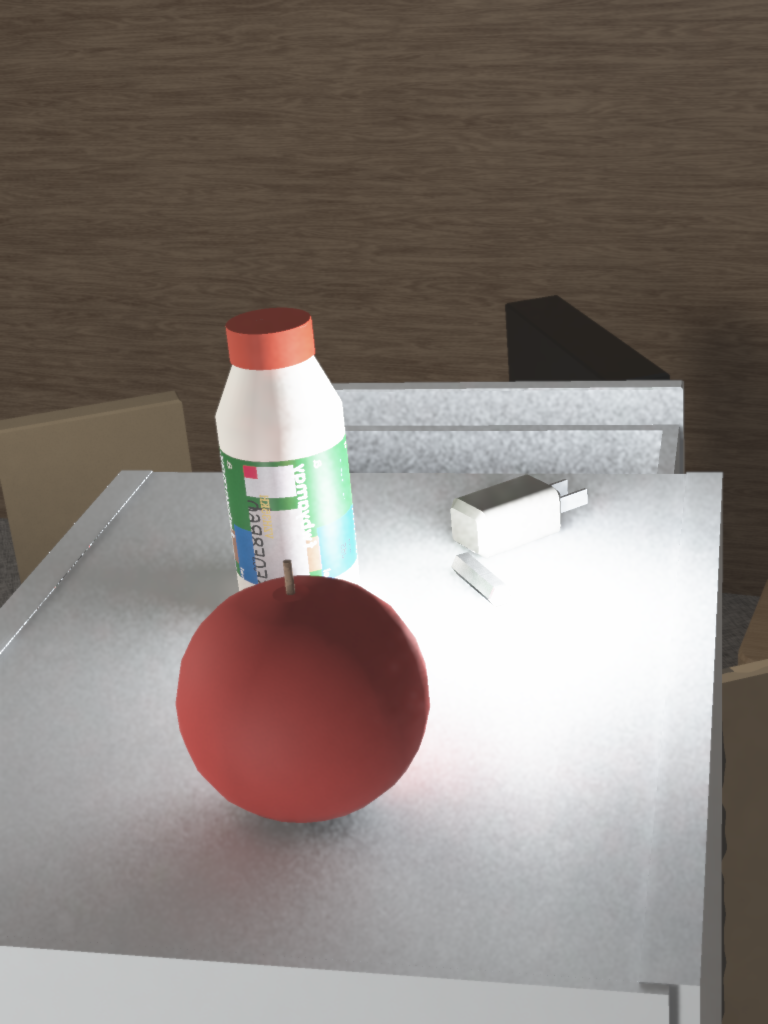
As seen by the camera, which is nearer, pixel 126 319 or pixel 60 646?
pixel 60 646

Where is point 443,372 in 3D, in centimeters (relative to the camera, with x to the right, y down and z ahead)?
(14.2, -33.2, 383.7)

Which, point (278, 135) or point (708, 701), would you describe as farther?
point (278, 135)

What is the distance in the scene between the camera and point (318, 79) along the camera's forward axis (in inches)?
143.69

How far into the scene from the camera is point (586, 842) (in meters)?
0.45

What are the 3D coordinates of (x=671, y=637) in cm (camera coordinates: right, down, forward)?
(9.9, 4.3, 55.5)

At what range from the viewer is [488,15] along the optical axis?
3.44 metres

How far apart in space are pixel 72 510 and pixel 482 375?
1.49 m

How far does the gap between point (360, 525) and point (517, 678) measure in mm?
143

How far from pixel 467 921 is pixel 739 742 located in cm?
95.0

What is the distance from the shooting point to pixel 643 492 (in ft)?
2.19

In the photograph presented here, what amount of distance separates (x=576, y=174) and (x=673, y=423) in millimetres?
2780

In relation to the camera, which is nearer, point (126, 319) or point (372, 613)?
point (372, 613)

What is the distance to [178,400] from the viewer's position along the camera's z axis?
2516 millimetres

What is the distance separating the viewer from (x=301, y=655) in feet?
1.44

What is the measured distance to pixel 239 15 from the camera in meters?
3.66

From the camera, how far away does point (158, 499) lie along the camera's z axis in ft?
2.31
